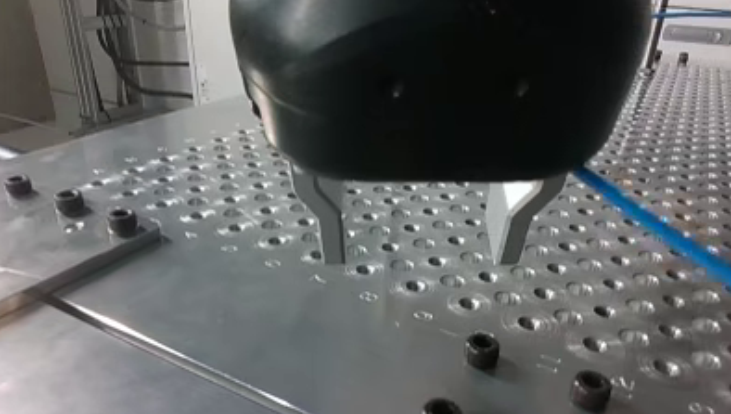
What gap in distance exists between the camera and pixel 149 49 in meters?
2.041

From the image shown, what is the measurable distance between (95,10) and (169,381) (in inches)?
82.82

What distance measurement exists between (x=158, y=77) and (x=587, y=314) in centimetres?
211.1

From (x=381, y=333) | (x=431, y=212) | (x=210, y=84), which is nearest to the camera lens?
(x=381, y=333)

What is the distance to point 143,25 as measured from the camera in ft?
6.572

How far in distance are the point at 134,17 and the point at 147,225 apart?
79.56 inches

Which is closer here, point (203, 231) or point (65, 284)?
point (65, 284)

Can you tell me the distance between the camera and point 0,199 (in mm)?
243

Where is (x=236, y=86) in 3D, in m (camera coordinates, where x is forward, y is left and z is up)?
(1.643, 0.369, 0.346)

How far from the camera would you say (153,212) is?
0.785ft

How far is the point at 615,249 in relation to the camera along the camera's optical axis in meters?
0.226

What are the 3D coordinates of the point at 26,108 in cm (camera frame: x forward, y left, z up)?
(246.8, 144.6, 41.9)

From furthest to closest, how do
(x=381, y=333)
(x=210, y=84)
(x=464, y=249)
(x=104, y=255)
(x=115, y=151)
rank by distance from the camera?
(x=210, y=84) > (x=115, y=151) > (x=464, y=249) > (x=104, y=255) > (x=381, y=333)

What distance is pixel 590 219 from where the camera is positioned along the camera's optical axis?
9.82 inches

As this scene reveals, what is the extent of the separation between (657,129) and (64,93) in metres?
2.627

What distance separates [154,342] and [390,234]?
101 millimetres

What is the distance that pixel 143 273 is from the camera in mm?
196

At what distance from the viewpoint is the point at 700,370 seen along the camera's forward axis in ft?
0.524

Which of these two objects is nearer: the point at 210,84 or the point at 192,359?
the point at 192,359

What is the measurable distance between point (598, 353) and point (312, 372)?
85 mm

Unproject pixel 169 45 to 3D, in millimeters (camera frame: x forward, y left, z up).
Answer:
(2007, 680, 561)

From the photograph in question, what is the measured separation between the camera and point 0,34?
2322 millimetres

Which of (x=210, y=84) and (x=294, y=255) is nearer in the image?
(x=294, y=255)
